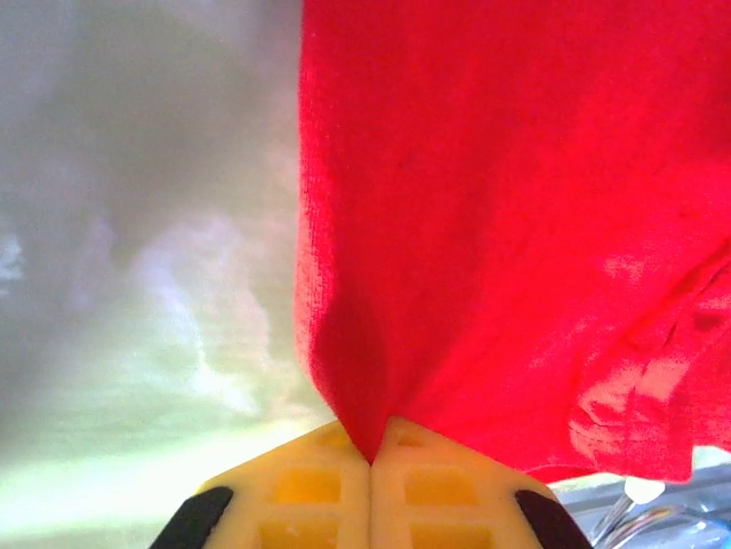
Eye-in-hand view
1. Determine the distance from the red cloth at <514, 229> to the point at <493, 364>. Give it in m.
0.034 metres
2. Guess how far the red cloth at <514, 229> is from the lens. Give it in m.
0.094 metres
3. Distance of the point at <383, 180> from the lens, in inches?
3.1 inches
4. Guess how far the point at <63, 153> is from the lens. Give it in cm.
6.2 centimetres
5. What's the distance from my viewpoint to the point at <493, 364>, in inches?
4.3 inches
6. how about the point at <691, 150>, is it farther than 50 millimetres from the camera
Yes
